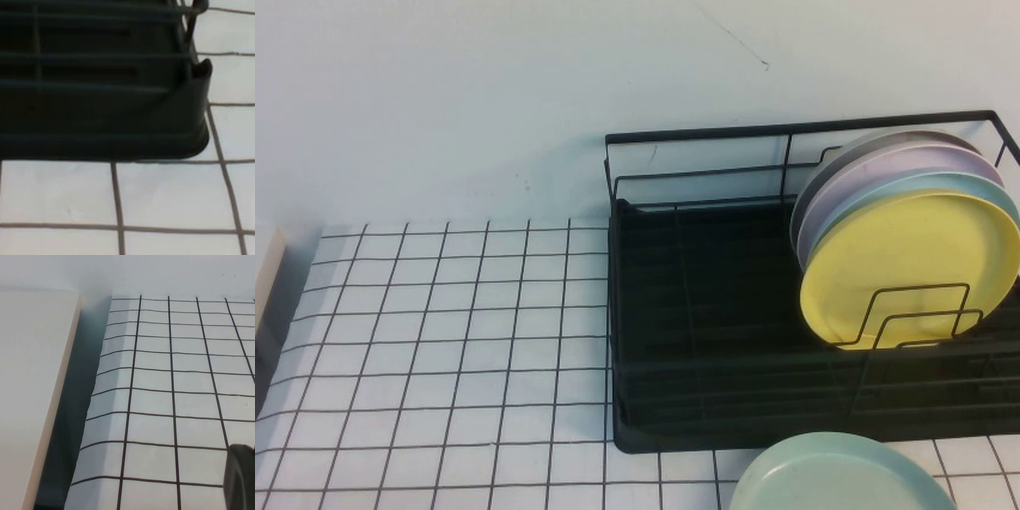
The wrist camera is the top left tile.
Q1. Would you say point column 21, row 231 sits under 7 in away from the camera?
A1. No

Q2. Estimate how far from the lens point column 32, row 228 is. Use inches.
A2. Roughly 11.6 in

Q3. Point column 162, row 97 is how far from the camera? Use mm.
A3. Roughly 333 mm

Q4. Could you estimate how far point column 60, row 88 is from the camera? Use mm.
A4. Roughly 326 mm

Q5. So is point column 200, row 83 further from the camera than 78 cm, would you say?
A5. No

